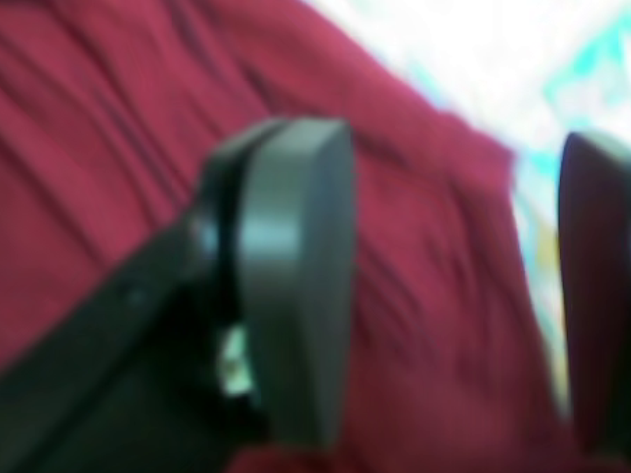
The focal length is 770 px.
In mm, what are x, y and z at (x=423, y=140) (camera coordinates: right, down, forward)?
(33, -29, 227)

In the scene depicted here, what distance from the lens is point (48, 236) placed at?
277 millimetres

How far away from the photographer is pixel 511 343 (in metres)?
0.21

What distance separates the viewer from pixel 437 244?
219 millimetres

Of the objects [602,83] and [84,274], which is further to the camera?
[84,274]

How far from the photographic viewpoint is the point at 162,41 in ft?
0.89

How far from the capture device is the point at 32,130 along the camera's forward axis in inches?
11.32

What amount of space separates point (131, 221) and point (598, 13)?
0.528ft

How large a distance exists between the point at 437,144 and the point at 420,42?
3.4 cm

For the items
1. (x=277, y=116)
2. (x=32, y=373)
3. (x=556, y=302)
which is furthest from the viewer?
(x=277, y=116)

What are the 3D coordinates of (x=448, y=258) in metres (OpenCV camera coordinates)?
(0.039, 0.006, 0.217)

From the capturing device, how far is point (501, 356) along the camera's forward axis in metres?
0.21

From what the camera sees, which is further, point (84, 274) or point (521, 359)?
point (84, 274)

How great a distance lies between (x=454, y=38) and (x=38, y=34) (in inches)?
6.10

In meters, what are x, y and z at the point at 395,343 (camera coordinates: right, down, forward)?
(0.024, 0.031, 0.218)

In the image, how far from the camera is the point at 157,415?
0.08m

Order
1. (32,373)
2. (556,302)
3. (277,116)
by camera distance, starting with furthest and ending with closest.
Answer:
(277,116), (556,302), (32,373)

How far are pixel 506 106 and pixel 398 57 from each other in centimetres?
3.9

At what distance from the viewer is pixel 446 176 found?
22.2 centimetres

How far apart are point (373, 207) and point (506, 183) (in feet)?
0.13

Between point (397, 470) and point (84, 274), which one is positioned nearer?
point (397, 470)

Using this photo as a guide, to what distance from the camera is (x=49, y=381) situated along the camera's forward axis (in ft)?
0.24

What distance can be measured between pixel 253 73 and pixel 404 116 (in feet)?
0.18
